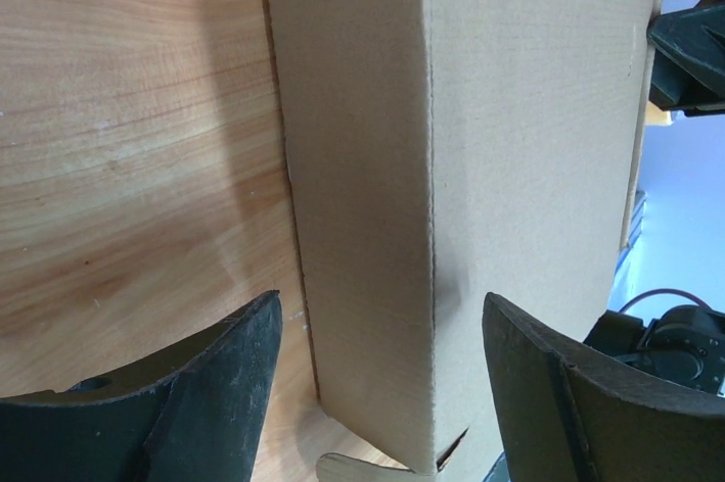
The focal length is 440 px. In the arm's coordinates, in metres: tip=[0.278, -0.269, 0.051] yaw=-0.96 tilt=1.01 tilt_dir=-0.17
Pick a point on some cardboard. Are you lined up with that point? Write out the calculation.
Cardboard: pixel (462, 106)
Spot straight below the gripper: (381, 301)
Gap right in the picture ≈ 0.013 m
Gap up in the picture ≈ 0.063 m
Picture right, in the arm's axes = (cos(yaw), sin(yaw)) = (cos(-0.96), sin(-0.96)) = (0.574, -0.819)
Picture up, in the arm's axes = (-sin(yaw), cos(yaw)) = (0.819, 0.574)
Move = gap right × picture right + gap up × picture up = 0.013 × (0.574, -0.819) + 0.063 × (0.819, 0.574) = (0.059, 0.026) m
New position = tip + move = (0.278, -0.269) + (0.059, 0.026) = (0.337, -0.243) m
Distance to move = √(0.059² + 0.026²) = 0.064 m
Lined up (within 0.02 m)? 0.064 ≥ 0.02, so no
